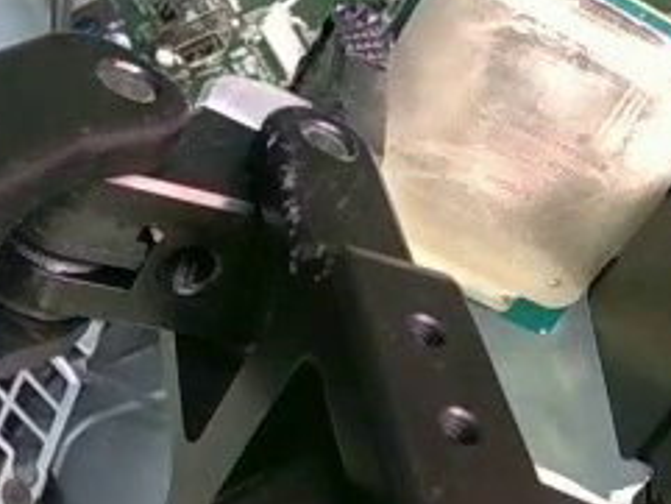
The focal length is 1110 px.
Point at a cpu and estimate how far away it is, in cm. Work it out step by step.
Location: (552, 137)
Opposite edges: (399, 9), (647, 215)
Size in pixels = √((647 − 399)² + (215 − 9)²) = 322 px
True size ≈ 4.4 cm
Distance from the camera = focal length × true size ÷ size in pixels = 1110 × 4.4 ÷ 322 = 15.2 cm
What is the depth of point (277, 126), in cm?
11.3
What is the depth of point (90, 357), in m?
0.368
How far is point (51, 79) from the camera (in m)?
0.098
